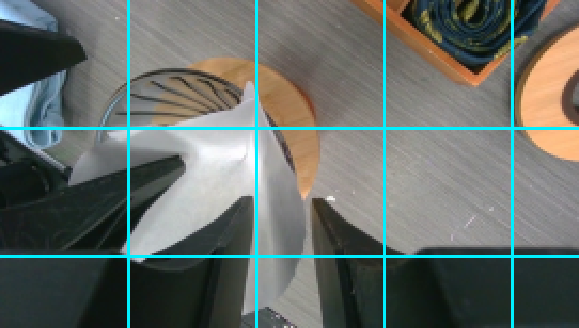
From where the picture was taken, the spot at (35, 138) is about 34 cm away.
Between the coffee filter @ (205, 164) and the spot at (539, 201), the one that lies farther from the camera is the spot at (539, 201).
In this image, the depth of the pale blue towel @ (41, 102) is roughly 34 cm.
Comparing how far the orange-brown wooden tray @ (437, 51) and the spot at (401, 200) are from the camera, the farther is the spot at (401, 200).
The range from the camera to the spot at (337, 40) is 29 cm.
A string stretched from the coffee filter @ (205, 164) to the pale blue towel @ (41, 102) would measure 32 cm.
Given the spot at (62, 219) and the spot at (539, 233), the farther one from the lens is the spot at (539, 233).
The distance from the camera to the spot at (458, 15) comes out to 24 cm.
